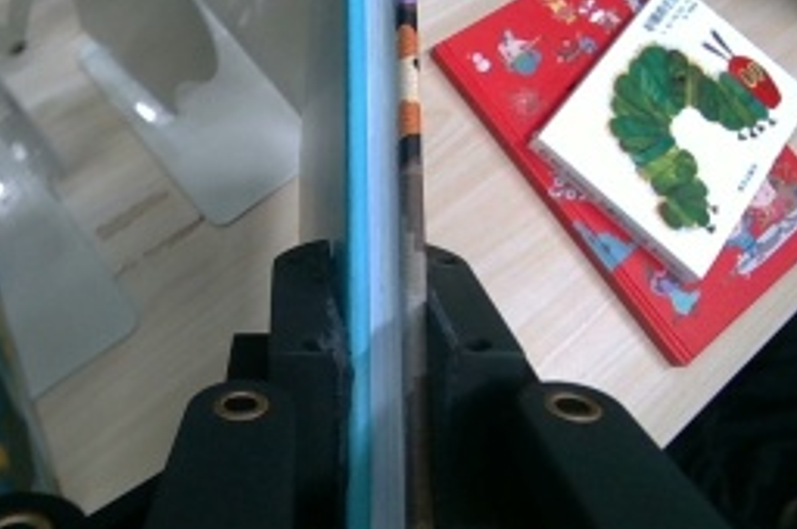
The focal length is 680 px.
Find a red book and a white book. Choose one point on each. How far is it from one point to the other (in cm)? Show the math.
Red book: pixel (518, 57), depth ≈ 43.5 cm
White book: pixel (670, 132), depth ≈ 42.2 cm
Difference in the image plane ≈ 10.5 cm
Depth difference = 43.5 − 42.2 = 1.3 cm
Total distance = √(difference in the image plane² + depth difference²) = √(10.5² + 1.3²) = 10.6 cm
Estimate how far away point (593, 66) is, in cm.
42.9
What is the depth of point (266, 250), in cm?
38.2
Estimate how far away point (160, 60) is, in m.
0.327
